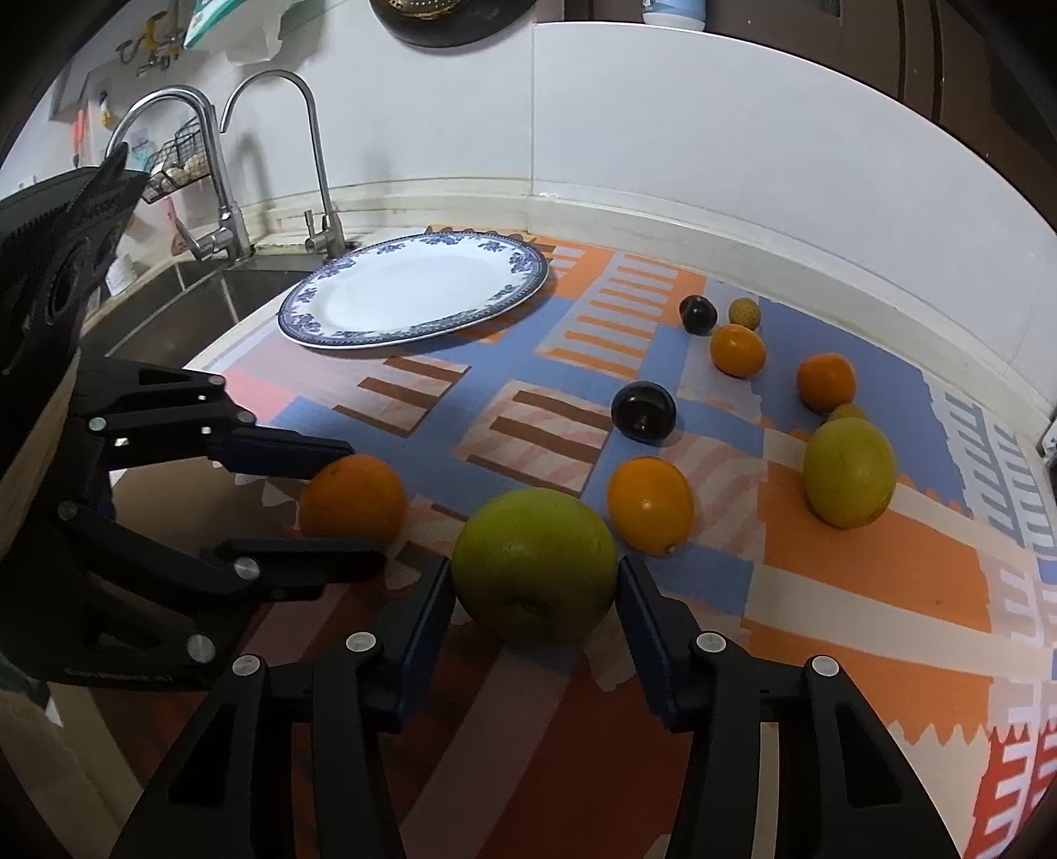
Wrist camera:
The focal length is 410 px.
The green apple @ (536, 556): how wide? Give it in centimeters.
It measures about 4.7 centimeters.

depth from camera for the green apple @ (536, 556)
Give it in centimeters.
About 10.0 centimeters.

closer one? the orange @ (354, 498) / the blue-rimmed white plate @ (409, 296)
The orange is in front.

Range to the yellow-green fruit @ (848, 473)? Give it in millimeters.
Somewhere near 132 millimeters.

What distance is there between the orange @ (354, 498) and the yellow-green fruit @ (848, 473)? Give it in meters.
About 0.191 meters.

